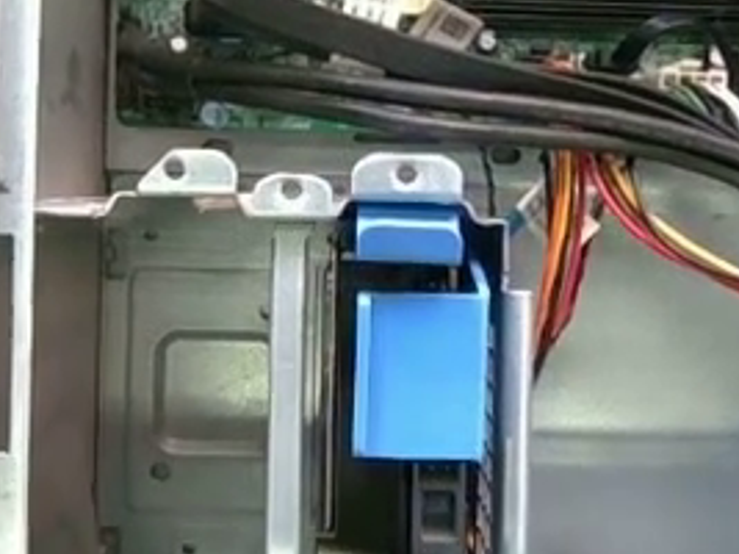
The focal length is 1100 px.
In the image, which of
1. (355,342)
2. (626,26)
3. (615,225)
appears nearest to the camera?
(355,342)

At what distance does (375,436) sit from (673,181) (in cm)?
18.6

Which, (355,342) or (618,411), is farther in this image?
(618,411)

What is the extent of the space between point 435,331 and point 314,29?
0.097 m

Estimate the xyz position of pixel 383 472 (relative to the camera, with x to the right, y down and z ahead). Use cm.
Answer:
(0.2, 3.1, 18.0)

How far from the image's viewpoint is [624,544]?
336 millimetres

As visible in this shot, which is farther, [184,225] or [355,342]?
[184,225]

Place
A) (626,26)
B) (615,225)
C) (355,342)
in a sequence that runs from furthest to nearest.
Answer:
(615,225) → (626,26) → (355,342)

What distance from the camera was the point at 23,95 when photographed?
16.0cm

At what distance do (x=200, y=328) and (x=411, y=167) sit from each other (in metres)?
0.167

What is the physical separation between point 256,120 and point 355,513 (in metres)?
0.158

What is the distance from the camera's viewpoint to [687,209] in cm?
33.0

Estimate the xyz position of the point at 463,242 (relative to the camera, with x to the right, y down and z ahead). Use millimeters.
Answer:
(16, -6, 182)

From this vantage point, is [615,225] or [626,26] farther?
[615,225]

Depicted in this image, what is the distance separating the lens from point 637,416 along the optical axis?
1.097ft

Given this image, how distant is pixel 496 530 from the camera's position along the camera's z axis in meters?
0.187

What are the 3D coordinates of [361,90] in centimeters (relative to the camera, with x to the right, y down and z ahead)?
(-0.2, -4.2, 24.2)

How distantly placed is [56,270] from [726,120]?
17.3 cm

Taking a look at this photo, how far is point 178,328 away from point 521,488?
163mm

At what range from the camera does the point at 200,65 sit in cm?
26.3

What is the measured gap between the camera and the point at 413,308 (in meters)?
0.173

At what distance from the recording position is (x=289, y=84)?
24.8 cm

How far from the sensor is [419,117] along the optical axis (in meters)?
0.240
